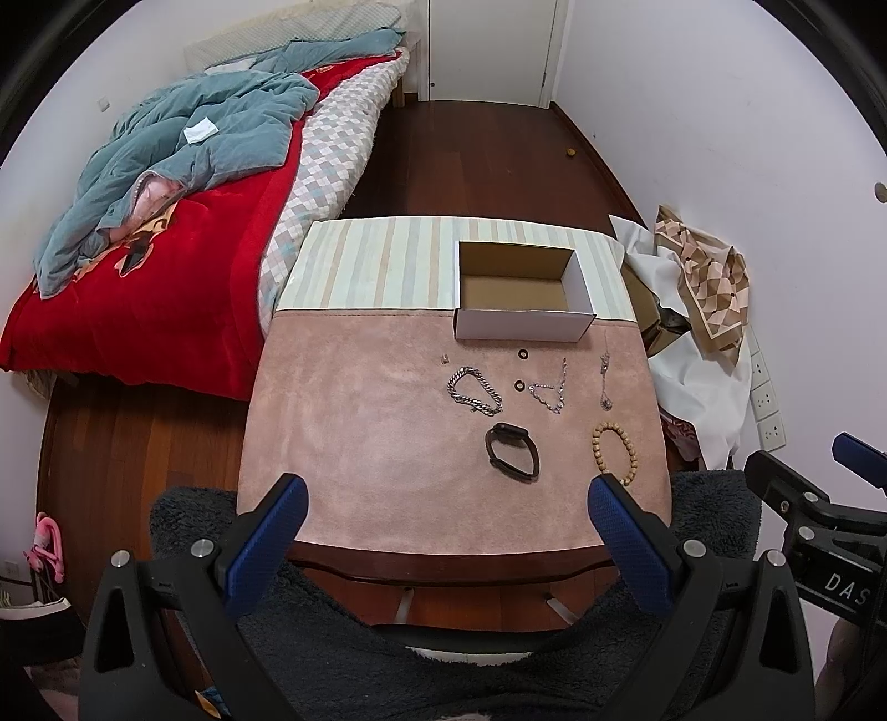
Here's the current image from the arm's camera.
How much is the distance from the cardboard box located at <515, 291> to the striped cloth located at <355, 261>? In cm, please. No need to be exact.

26 centimeters

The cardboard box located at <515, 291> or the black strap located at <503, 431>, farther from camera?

the cardboard box

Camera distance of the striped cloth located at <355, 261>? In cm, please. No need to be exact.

52 centimeters

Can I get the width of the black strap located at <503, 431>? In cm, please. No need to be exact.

6 centimeters

